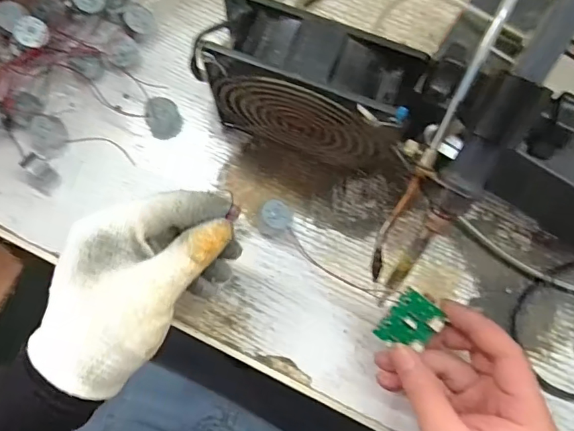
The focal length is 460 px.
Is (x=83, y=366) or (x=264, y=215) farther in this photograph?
(x=264, y=215)

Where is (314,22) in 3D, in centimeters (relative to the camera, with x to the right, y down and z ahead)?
(1.4, -10.4, 24.8)

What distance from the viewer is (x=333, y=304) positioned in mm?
344

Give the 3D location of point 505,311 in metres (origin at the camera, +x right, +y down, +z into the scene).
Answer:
(0.157, 0.068, 0.346)

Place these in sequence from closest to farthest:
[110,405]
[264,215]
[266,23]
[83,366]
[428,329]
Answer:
[83,366] → [266,23] → [428,329] → [264,215] → [110,405]

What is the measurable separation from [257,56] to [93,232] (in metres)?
0.131

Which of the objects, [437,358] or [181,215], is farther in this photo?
[437,358]

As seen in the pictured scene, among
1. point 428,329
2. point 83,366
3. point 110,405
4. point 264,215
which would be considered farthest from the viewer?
point 110,405

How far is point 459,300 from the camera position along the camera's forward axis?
0.348 meters

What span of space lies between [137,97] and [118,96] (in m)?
0.014

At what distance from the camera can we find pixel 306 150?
33.2cm

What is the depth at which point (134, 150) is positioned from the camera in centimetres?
35.5

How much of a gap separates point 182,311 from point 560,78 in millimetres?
286

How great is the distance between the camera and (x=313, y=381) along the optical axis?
0.331m

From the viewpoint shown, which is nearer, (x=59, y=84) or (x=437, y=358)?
(x=437, y=358)

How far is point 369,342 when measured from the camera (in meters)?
0.337

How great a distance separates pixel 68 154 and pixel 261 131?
0.497 feet

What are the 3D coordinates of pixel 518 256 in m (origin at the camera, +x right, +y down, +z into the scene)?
(0.171, 0.030, 0.355)

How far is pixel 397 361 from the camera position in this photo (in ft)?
0.977

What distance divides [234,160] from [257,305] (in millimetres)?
111

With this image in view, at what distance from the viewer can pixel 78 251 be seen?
0.789ft

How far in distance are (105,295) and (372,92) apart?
0.180 meters

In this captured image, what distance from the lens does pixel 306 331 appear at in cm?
33.8
